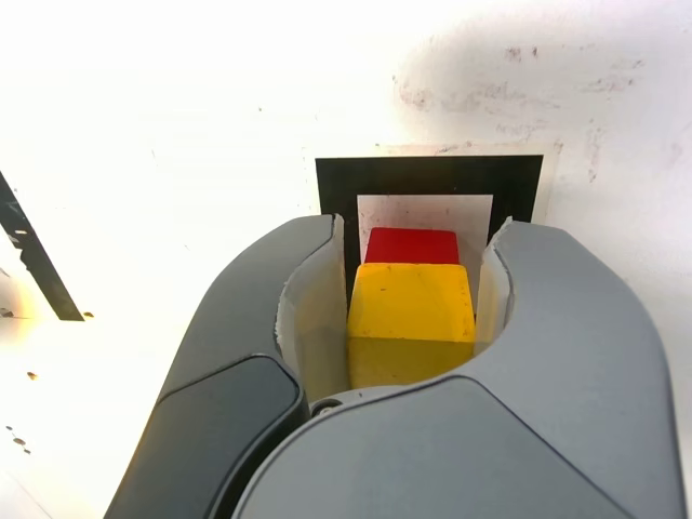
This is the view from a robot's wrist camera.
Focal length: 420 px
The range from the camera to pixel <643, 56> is 15 centimetres.
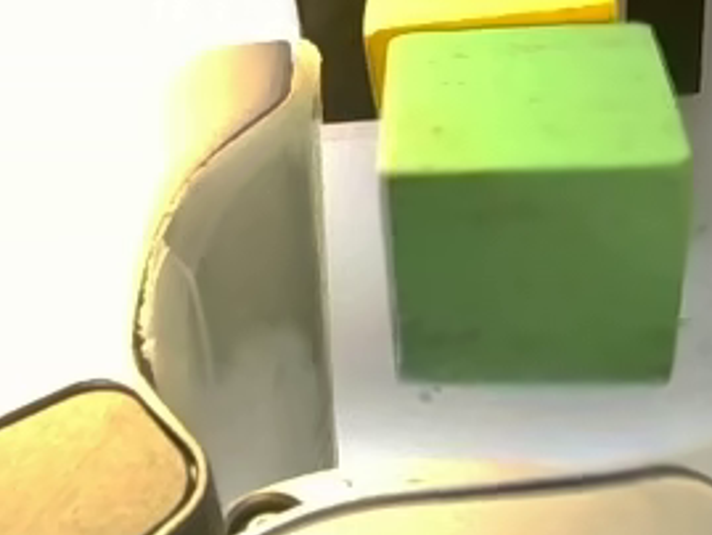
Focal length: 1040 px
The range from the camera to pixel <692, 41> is 25 centimetres.
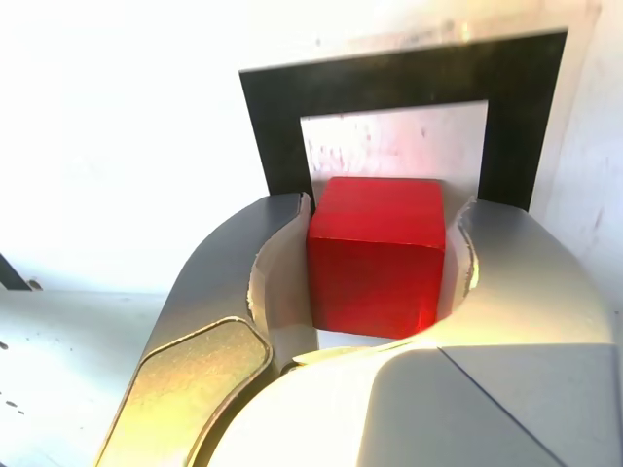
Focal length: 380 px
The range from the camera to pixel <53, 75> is 14 centimetres.
